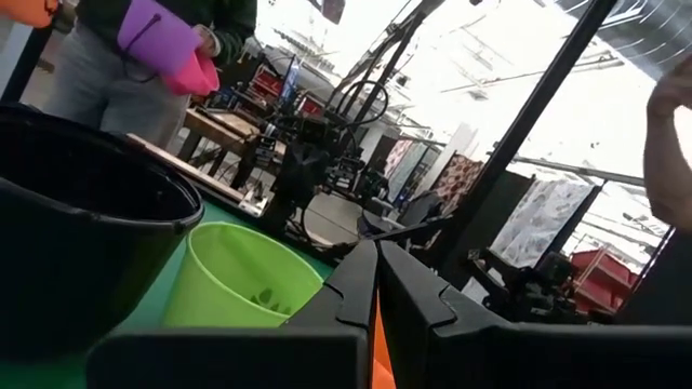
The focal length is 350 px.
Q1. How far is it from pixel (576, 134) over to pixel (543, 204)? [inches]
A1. 49.3in.

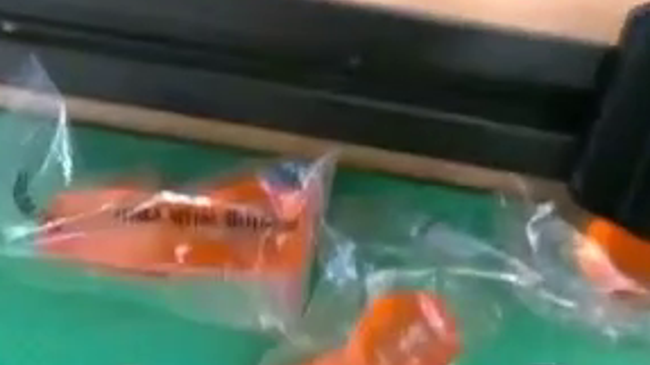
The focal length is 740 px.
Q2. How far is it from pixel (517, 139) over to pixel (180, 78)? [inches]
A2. 2.1in.

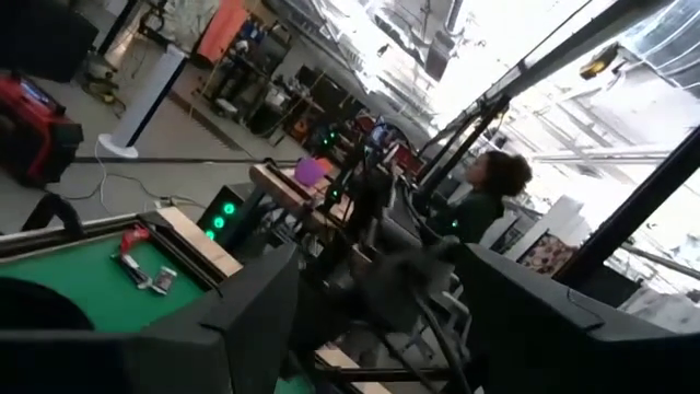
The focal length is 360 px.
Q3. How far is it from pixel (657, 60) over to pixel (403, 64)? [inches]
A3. 125.4in.

